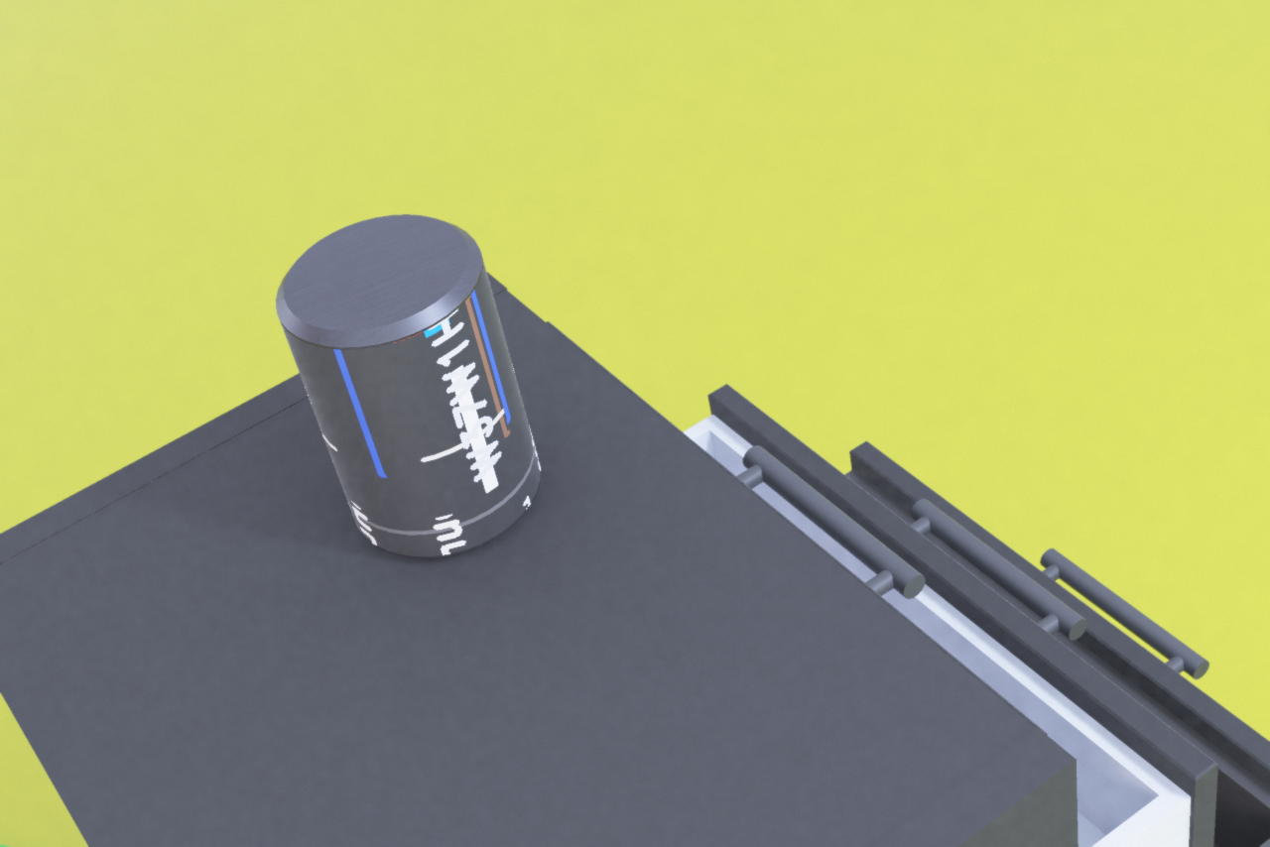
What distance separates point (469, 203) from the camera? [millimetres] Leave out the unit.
1716
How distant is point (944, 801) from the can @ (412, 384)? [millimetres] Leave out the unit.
224
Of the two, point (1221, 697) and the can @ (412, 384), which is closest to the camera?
can @ (412, 384)
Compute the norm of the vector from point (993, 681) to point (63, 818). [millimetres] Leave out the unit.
723
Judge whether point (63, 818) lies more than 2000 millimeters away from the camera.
no
